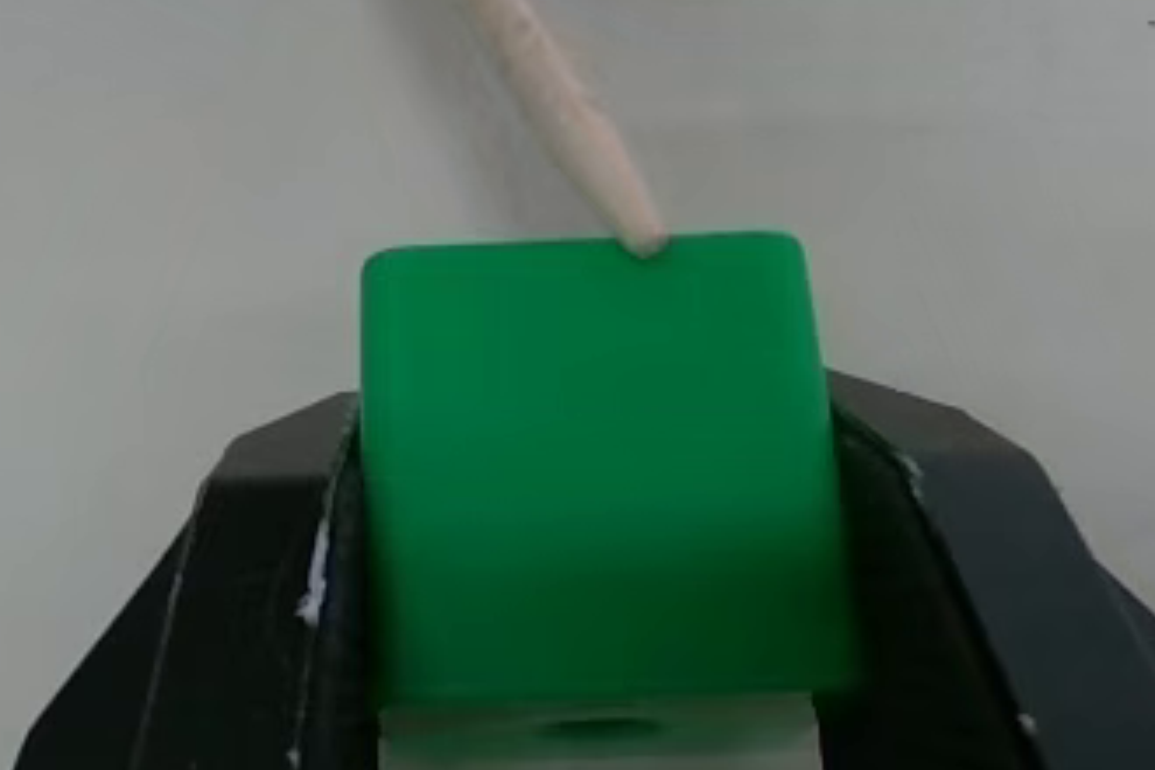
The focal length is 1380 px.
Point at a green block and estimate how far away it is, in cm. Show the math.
Location: (600, 460)
Opposite edges: (369, 502), (834, 470)
Apparent span = sqrt((834 - 369)**2 + (502 - 470)**2) = 466 px
True span ~ 2.6 cm
Distance = focal length * true span / apparent span = 1380 * 2.6 / 466 = 7.7 cm
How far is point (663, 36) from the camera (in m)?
0.116
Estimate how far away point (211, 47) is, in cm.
11.7
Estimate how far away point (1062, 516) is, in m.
0.069
